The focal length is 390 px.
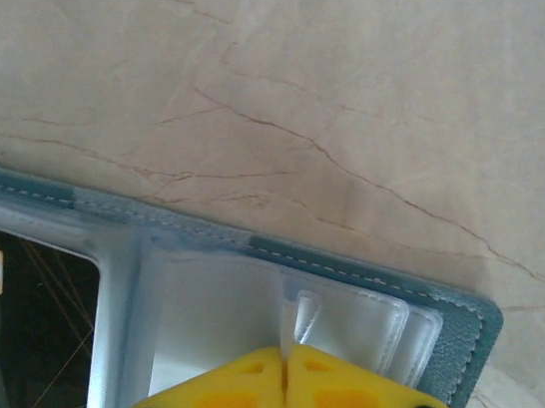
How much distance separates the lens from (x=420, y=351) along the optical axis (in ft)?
0.291

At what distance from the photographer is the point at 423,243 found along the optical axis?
8.5 cm

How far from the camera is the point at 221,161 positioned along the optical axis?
8.7 centimetres

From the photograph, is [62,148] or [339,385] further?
[62,148]

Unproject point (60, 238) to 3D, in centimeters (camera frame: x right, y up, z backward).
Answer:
(-4.6, -0.8, -8.5)

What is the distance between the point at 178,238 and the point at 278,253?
0.023m

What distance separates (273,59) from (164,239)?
4.6 cm

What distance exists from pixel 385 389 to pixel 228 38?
0.240 feet

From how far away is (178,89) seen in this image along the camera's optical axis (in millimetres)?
84

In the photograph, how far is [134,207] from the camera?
0.091 metres

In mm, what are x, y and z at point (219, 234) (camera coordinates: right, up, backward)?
(-12, -7, -89)

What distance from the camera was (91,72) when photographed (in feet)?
0.282

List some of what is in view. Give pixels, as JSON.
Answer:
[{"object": "clear sleeves", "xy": [357, 322]}]

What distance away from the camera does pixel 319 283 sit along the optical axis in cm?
8.9

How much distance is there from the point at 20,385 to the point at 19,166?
55 millimetres

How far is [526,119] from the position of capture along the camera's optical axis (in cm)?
7.6
